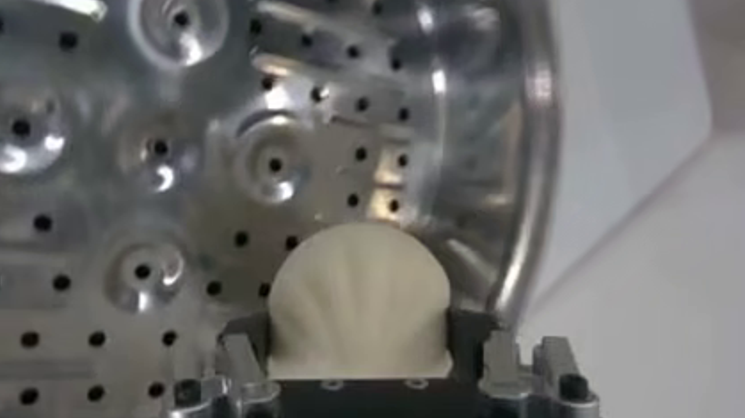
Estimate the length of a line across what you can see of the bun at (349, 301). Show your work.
Real size ≈ 7.0 cm
Edge pixels: (267, 301), (448, 301)
Size in pixels = 448 − 267 = 181 px
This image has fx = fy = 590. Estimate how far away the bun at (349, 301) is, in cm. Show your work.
Distance from the camera = focal length × real size / size in pixels = 590 × 7.0 / 181 = 22.8 cm
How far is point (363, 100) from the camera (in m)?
0.29
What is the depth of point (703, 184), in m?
0.62
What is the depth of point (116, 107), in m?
0.23
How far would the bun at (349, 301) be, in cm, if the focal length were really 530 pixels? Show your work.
Distance from the camera = focal length × real size / size in pixels = 530 × 7.0 / 181 = 20.5 cm
